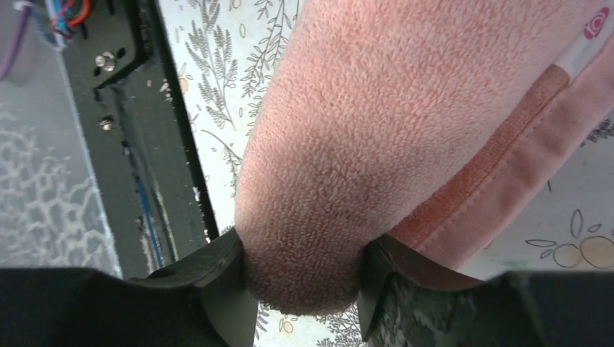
Estimate the camera's range to pixel <6, 199>. Measure in centimeters. Just the number.
Answer:
38.3
Next: pixel <538, 233> or pixel <321, 99>, which is closer to the camera?
Answer:
pixel <321, 99>
Distance from pixel <321, 99> to pixel <494, 155>? Measure in centimeters. Just the number.
Answer:
8.2
More than 5 cm between the camera and pixel <357, 231>?
Answer:
Yes.
Need depth of pixel <565, 64> from the camera. Measure in centimeters. Just the number.
Answer:
11.1
What is the depth value of pixel <494, 155>? Measure in centimeters. Just the number.
Answer:
12.6
How far does the camera sit from pixel <225, 32>? Measure in centimeters. Just the number.
Answer:
18.9
